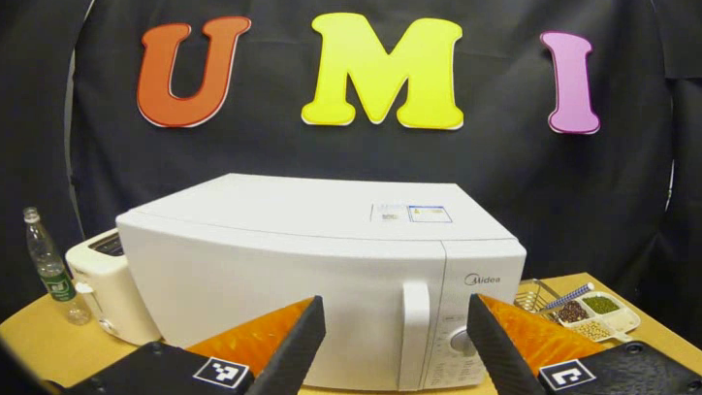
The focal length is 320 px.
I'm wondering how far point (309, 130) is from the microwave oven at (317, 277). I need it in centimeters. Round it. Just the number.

44

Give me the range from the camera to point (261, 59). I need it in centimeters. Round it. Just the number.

58

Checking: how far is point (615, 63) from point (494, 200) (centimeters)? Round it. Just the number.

55

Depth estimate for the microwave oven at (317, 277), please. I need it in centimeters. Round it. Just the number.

24

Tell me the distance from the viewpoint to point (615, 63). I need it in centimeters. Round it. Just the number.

51

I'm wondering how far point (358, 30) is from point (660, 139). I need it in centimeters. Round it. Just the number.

88

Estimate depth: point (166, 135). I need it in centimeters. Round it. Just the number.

60

